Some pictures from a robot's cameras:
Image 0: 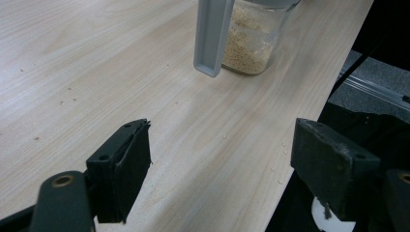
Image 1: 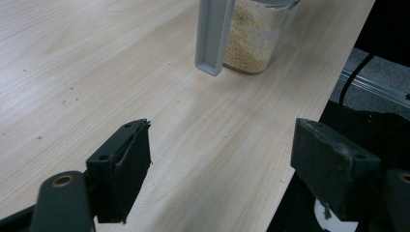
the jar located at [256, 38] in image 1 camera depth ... 16.8 centimetres
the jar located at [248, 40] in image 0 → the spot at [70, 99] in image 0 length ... 15.5 centimetres
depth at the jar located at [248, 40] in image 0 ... 17.0 centimetres
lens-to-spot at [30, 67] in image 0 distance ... 18.9 centimetres
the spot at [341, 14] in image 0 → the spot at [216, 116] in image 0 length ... 25.8 centimetres
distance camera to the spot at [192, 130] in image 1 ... 16.4 centimetres
